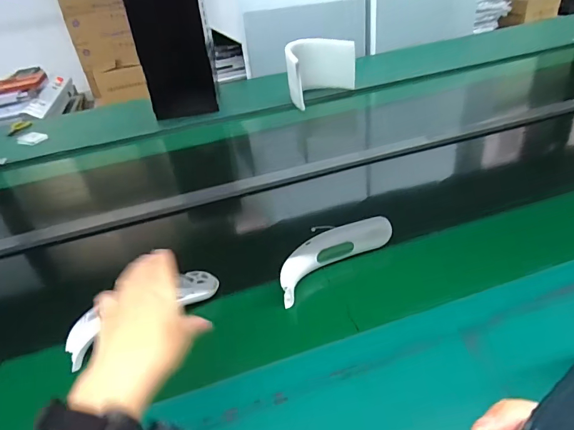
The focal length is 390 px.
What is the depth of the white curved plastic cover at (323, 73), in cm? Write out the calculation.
Endpoints: (303, 38), (303, 110)
Physical size ≈ 20.3 cm
Size in pixels = 110 - 38 = 72 px
Distance = focal length × physical size / size in pixels = 390 × 20.3 / 72 = 110.0 cm
